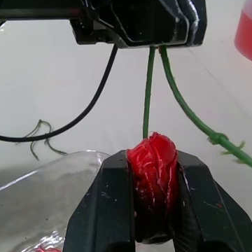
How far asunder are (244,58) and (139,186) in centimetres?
48.9

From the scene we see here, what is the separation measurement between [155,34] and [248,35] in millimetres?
471

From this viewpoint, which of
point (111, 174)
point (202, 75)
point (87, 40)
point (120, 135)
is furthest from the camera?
point (202, 75)

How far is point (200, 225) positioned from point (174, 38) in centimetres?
4.5

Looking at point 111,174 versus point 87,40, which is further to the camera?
point 87,40

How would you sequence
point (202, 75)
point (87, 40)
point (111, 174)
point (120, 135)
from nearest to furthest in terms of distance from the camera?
point (111, 174), point (87, 40), point (120, 135), point (202, 75)

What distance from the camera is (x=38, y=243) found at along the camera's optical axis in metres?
0.27

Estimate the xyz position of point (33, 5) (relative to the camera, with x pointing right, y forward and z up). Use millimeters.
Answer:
(-39, 117, 51)

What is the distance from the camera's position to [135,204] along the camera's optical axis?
75mm

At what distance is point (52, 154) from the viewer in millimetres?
341

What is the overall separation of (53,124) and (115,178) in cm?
32.3

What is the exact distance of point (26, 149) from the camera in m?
0.35

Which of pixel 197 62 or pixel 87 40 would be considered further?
pixel 197 62

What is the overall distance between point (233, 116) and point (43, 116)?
0.27 meters

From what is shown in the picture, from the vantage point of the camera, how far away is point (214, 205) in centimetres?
6.4

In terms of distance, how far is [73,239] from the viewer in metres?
0.06

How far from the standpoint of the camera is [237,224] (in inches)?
2.41

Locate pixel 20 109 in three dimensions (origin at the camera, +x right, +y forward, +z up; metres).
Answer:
(-0.154, 0.402, 0.024)

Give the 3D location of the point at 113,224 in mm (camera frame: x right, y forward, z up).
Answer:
(-3, 60, -22)

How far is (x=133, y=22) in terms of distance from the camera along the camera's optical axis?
0.264ft

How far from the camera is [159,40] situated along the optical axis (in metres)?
0.07

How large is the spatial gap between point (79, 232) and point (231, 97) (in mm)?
406

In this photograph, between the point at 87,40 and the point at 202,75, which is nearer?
the point at 87,40
